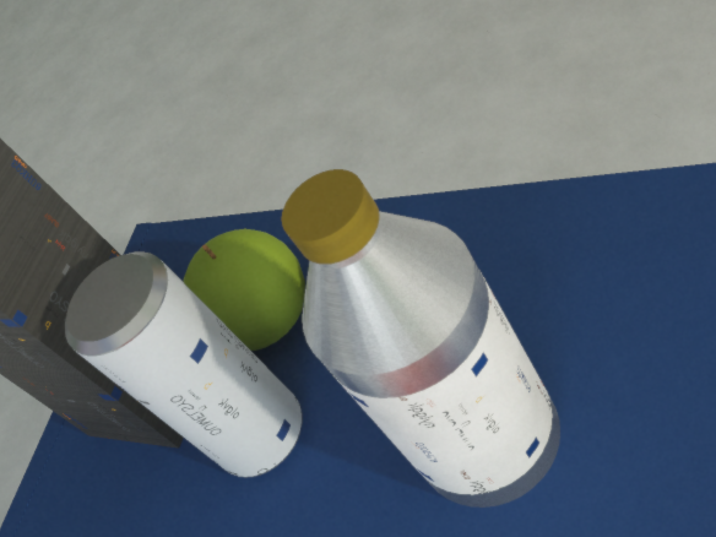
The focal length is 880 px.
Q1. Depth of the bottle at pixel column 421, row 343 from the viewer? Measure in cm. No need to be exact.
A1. Roughly 30 cm.

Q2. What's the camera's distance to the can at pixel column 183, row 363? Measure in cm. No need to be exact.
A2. Roughly 38 cm.

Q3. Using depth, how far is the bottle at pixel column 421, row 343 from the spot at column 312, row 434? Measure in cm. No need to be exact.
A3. Roughly 17 cm.

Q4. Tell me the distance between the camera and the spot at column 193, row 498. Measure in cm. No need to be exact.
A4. Roughly 46 cm.

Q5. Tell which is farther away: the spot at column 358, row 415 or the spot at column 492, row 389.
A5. The spot at column 358, row 415.

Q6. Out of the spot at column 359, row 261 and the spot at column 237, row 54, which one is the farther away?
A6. The spot at column 237, row 54.

